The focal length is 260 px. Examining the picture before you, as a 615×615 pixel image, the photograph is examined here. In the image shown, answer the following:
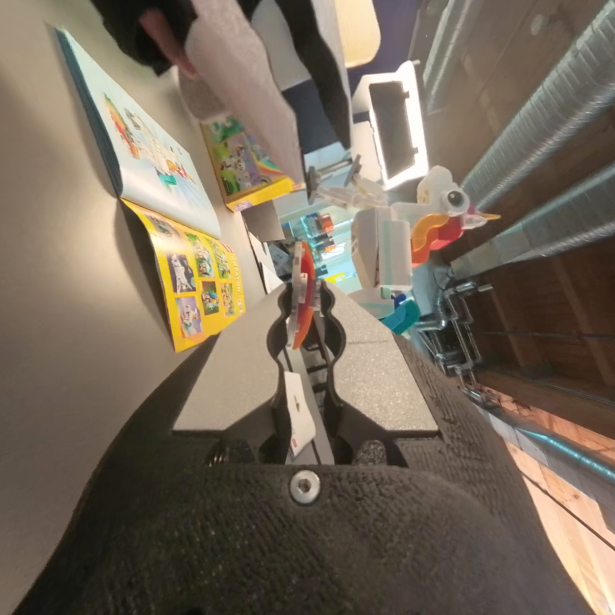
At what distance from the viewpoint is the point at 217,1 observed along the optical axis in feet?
0.29

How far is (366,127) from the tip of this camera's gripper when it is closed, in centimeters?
80.8

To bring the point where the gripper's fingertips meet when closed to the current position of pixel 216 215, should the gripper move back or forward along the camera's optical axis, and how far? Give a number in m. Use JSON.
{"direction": "forward", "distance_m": 0.203}

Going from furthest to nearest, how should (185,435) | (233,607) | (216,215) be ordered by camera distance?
(216,215) → (185,435) → (233,607)

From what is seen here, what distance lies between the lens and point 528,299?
140.03 inches

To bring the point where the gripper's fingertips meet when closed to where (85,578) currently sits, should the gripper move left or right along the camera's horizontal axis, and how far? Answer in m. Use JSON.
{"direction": "left", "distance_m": 0.034}

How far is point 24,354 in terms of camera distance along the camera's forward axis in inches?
4.20

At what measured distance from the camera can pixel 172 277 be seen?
0.679 feet

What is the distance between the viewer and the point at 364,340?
0.09 metres

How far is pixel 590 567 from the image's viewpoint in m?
3.76

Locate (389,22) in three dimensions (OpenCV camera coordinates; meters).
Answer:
(0.461, -1.597, 1.446)

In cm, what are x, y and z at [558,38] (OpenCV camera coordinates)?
(212.4, -228.1, 218.6)

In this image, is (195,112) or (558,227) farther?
(558,227)

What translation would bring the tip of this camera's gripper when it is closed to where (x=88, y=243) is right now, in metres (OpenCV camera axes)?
(-0.130, -0.024, 0.000)

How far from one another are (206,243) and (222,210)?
0.565ft

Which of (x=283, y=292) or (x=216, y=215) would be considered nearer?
(x=283, y=292)

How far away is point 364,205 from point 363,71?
211.4 cm

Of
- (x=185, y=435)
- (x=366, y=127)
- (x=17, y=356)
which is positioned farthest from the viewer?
(x=366, y=127)

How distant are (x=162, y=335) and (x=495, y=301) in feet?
14.87

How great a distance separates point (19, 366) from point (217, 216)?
0.33 meters

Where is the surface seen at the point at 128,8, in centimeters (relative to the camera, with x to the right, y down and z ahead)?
(-6.6, -11.0, 9.4)

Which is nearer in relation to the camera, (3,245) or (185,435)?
(185,435)

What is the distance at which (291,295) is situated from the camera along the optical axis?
0.417 feet

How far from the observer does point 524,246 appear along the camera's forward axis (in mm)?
2545

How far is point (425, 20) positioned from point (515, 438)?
4387mm

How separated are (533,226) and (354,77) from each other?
2052 mm

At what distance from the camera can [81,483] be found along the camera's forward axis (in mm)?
112
